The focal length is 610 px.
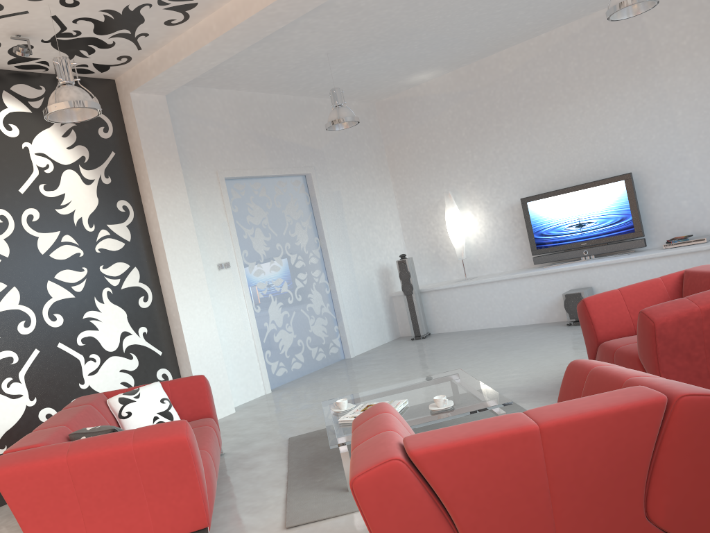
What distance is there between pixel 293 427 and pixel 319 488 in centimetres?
159

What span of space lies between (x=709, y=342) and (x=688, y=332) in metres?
0.14

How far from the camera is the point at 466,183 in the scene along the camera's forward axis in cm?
860

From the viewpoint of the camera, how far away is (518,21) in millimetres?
6970

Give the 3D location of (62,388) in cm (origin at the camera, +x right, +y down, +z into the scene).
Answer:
(-249, 103, 522)

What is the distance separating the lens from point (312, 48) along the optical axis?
639 centimetres

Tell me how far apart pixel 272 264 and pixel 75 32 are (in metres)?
3.35

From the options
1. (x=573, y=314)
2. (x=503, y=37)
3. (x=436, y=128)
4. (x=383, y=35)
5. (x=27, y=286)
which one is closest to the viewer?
(x=27, y=286)

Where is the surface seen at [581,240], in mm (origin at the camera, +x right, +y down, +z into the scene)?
(2759, -317, 7494)

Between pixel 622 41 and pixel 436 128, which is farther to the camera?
pixel 436 128

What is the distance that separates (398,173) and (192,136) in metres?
3.57

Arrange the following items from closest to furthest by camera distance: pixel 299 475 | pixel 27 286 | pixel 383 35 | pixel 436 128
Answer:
pixel 299 475 < pixel 27 286 < pixel 383 35 < pixel 436 128

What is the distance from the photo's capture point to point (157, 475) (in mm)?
3056

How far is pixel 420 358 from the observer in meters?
7.03

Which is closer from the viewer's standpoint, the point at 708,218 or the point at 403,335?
the point at 708,218

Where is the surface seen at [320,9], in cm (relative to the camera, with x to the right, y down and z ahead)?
(-30, -227, 543)

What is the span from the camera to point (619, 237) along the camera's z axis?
7.21 m

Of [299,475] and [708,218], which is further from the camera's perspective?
[708,218]

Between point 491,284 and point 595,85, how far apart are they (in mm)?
2696

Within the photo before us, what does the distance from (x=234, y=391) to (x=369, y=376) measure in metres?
1.45

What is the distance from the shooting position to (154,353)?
233 inches

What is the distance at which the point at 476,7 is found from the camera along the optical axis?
6.22m

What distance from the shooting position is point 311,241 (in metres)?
7.97
